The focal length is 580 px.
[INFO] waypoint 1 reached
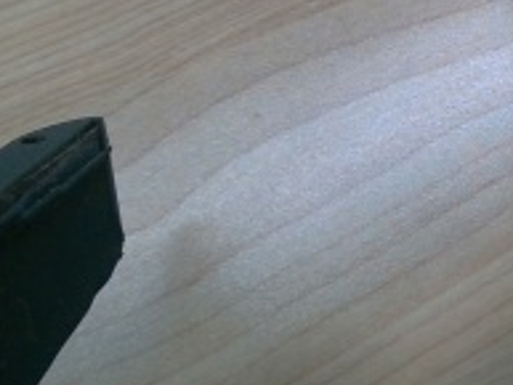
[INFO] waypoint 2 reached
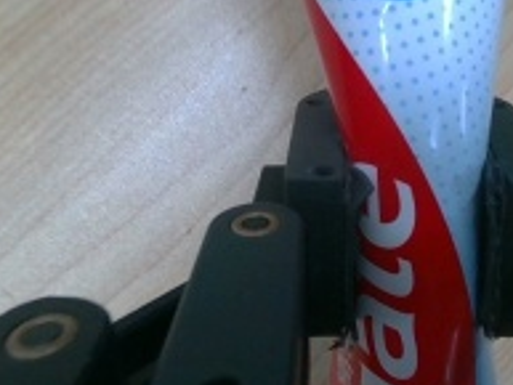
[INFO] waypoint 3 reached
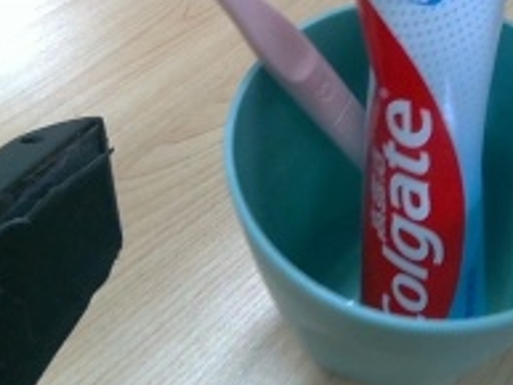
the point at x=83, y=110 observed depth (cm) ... 26.4
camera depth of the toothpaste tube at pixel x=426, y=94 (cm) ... 10.9
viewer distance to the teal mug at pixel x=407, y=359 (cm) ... 13.0
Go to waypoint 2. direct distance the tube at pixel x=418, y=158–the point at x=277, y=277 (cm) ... 2.8
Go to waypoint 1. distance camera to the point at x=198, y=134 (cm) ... 13.7
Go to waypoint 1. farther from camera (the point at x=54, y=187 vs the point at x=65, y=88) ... point at x=65, y=88
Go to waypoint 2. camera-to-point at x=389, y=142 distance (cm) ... 8.1
